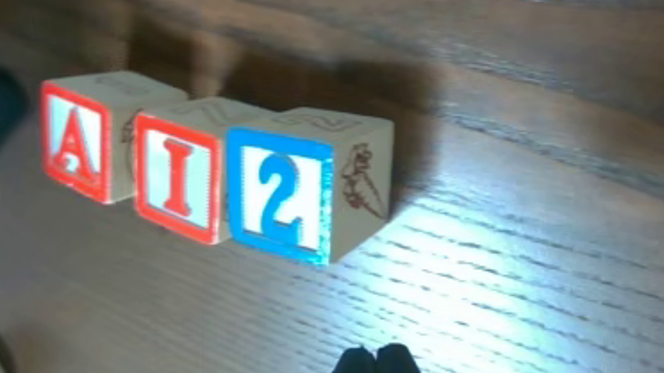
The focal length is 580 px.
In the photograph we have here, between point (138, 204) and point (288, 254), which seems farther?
point (138, 204)

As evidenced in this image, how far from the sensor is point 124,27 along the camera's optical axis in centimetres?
19.0

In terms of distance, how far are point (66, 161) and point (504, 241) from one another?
126mm

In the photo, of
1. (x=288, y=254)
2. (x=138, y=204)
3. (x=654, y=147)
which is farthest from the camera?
(x=138, y=204)

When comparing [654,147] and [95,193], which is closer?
[654,147]

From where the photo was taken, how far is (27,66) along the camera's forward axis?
223 millimetres

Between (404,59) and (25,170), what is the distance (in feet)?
0.580

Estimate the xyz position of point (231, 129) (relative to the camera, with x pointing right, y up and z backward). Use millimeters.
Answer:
(-23, 13, -136)

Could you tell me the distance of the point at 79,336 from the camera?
255 millimetres

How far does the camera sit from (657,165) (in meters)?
0.117

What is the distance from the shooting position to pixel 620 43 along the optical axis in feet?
0.376

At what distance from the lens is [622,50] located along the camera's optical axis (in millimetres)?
115

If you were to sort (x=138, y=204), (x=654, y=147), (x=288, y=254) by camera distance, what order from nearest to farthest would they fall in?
1. (x=654, y=147)
2. (x=288, y=254)
3. (x=138, y=204)

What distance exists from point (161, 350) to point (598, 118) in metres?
0.179

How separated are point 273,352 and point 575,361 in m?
0.097

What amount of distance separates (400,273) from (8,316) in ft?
0.713

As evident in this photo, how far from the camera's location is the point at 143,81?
184 mm

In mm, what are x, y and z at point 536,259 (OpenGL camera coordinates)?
(49, -18, -136)

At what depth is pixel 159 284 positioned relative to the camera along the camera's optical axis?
216 millimetres

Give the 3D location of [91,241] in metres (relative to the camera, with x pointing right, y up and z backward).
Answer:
(-0.093, -0.021, -0.232)

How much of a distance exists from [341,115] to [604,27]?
0.066 meters

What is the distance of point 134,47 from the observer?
19.0 centimetres

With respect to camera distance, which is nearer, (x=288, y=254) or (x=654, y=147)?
(x=654, y=147)
